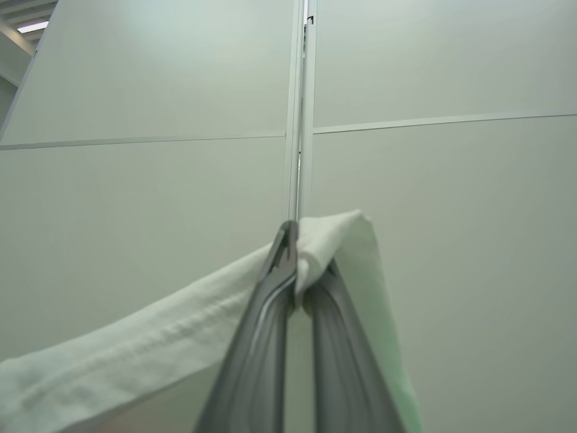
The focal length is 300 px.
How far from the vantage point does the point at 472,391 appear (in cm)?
54.0

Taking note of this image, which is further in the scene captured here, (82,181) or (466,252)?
(82,181)

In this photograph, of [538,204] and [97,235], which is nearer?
[538,204]

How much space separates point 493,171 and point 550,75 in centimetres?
32.7

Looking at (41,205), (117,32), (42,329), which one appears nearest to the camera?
(42,329)

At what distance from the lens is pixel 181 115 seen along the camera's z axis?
907 mm

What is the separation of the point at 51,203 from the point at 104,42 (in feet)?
2.020

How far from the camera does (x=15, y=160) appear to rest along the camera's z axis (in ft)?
3.189

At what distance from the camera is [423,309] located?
0.603m

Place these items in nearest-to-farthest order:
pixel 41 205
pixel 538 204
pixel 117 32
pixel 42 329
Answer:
pixel 538 204, pixel 42 329, pixel 41 205, pixel 117 32

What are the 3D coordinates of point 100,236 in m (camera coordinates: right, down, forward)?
(-0.511, 0.053, 0.819)

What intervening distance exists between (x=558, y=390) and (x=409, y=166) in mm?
541

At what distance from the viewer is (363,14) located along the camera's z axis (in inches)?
35.06

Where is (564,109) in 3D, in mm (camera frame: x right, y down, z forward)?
(680, -265, 662)

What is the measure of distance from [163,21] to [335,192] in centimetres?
90.5

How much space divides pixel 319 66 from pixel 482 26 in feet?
1.577

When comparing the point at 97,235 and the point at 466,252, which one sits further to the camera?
the point at 97,235

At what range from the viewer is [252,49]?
93.8cm

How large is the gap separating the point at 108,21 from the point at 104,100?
1.050 feet

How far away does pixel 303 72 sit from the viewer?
865mm

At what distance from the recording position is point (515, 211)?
61.9 cm

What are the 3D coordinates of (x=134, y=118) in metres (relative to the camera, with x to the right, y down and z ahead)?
(-0.484, -0.310, 0.940)

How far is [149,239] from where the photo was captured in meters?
0.789
